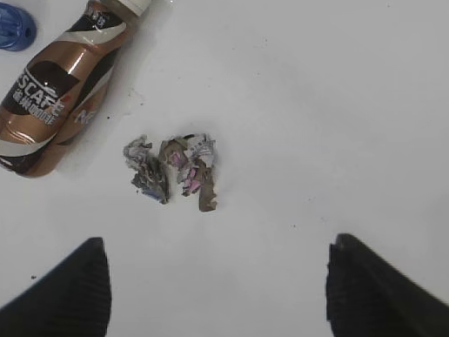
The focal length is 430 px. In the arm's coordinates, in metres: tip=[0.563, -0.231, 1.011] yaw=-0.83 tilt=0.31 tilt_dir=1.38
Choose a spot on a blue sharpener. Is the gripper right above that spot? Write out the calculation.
Blue sharpener: pixel (7, 24)
Where the gripper would land: (264, 141)
Error right in the image ~ -0.204 m
Error up in the image ~ 0.091 m
Image right, in the arm's axes = (cos(yaw), sin(yaw)) = (cos(-0.83), sin(-0.83)) = (0.675, -0.738)
Image up, in the arm's axes = (-sin(yaw), cos(yaw)) = (0.738, 0.675)
Move = error right * image right + error up * image up = -0.204 * (0.675, -0.738) + 0.091 * (0.738, 0.675) = (-0.071, 0.212) m
Target = tip + move = (0.563, -0.231) + (-0.071, 0.212) = (0.492, -0.019) m
Length of the move = sqrt((-0.071)**2 + 0.212**2) = 0.224 m
Lined up (within 0.02 m)? 0.224 >= 0.02, so no
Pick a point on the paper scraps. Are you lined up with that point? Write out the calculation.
Paper scraps: pixel (191, 175)
Where the gripper would land: (264, 141)
Error right in the image ~ -0.053 m
Error up in the image ~ -0.024 m
Image right, in the arm's axes = (cos(yaw), sin(yaw)) = (cos(-0.83), sin(-0.83)) = (0.675, -0.738)
Image up, in the arm's axes = (-sin(yaw), cos(yaw)) = (0.738, 0.675)
Move = error right * image right + error up * image up = -0.053 * (0.675, -0.738) + (-0.024) * (0.738, 0.675) = (-0.053, 0.023) m
Target = tip + move = (0.563, -0.231) + (-0.053, 0.023) = (0.510, -0.208) m
Length of the move = sqrt((-0.053)**2 + 0.023**2) = 0.058 m
Lined up (within 0.02 m)? 0.058 >= 0.02, so no
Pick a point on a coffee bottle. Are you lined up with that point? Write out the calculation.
Coffee bottle: pixel (62, 97)
Where the gripper would land: (264, 141)
Error right in the image ~ -0.139 m
Error up in the image ~ 0.036 m
Image right, in the arm's axes = (cos(yaw), sin(yaw)) = (cos(-0.83), sin(-0.83)) = (0.675, -0.738)
Image up, in the arm's axes = (-sin(yaw), cos(yaw)) = (0.738, 0.675)
Move = error right * image right + error up * image up = -0.139 * (0.675, -0.738) + 0.036 * (0.738, 0.675) = (-0.067, 0.127) m
Target = tip + move = (0.563, -0.231) + (-0.067, 0.127) = (0.496, -0.104) m
Length of the move = sqrt((-0.067)**2 + 0.127**2) = 0.144 m
Lined up (within 0.02 m)? 0.144 >= 0.02, so no
